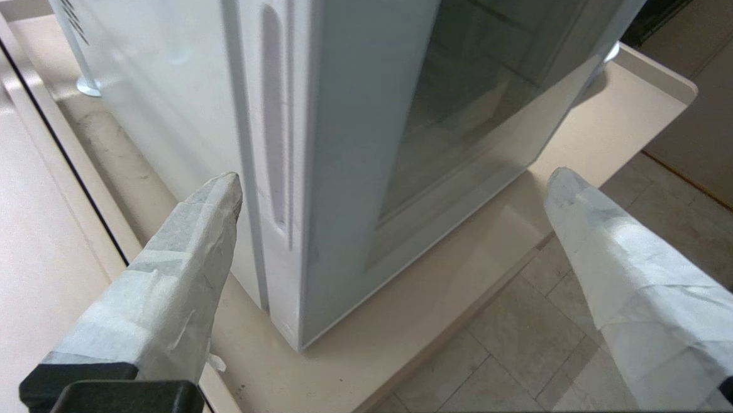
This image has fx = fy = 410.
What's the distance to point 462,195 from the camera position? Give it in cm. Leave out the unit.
39.1
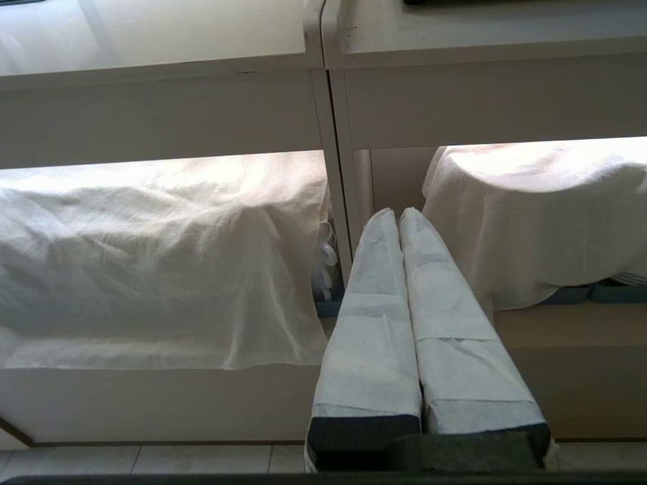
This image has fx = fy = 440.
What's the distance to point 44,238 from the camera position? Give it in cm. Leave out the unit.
80.9
